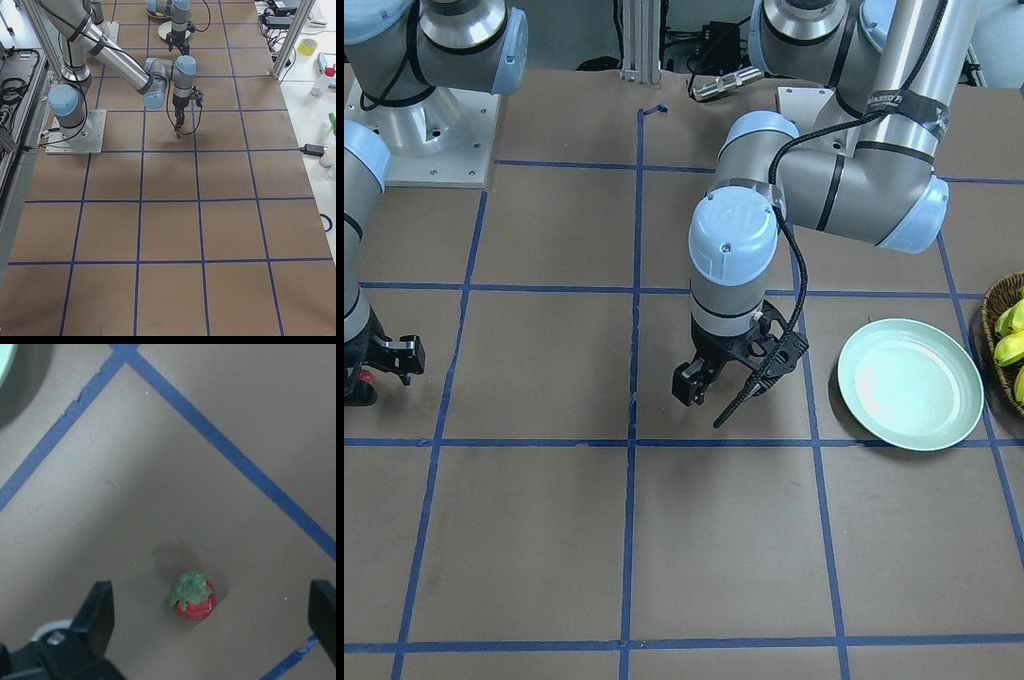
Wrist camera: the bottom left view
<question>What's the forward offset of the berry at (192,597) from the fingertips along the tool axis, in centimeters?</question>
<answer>5.6 centimeters or so.</answer>
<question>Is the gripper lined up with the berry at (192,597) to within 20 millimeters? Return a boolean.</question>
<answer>False</answer>
